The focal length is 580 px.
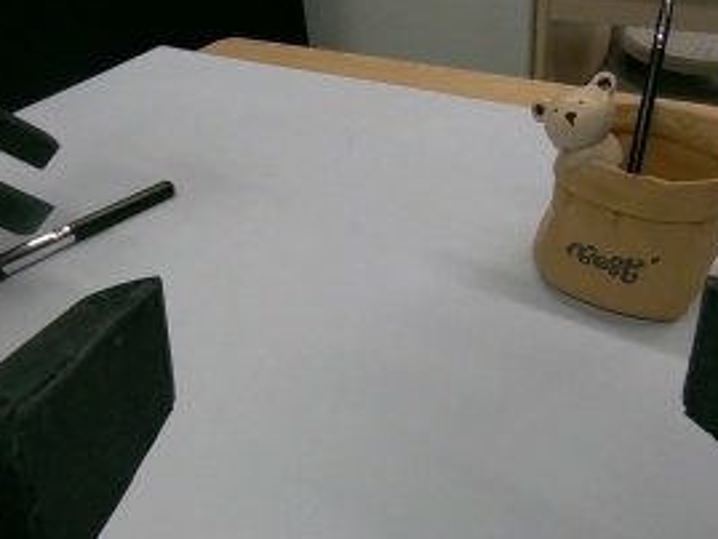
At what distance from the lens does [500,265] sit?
308mm

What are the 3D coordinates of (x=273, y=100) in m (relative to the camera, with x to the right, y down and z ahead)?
(-0.076, -0.152, 0.521)

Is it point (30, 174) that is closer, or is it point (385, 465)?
point (385, 465)

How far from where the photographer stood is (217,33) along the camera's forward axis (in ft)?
4.852

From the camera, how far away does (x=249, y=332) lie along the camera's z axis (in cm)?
29.6

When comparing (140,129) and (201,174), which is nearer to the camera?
(201,174)

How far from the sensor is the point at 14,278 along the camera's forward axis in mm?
361

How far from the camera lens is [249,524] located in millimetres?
217

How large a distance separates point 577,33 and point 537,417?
5.513 ft

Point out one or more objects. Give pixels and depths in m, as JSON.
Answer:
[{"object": "thin dark brush", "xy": [652, 70], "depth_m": 0.257}, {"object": "tan pouch-shaped holder", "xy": [641, 217], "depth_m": 0.230}]

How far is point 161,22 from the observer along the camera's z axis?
1334 mm

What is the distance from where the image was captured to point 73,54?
118.6cm

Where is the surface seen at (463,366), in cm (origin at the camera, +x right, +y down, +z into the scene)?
(4.7, 4.4, 26.0)

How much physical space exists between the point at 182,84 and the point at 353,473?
475mm

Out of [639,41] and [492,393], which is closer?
[492,393]

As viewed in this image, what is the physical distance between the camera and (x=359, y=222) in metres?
0.356

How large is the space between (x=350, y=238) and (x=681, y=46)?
1.754 metres

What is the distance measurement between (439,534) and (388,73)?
0.477 m
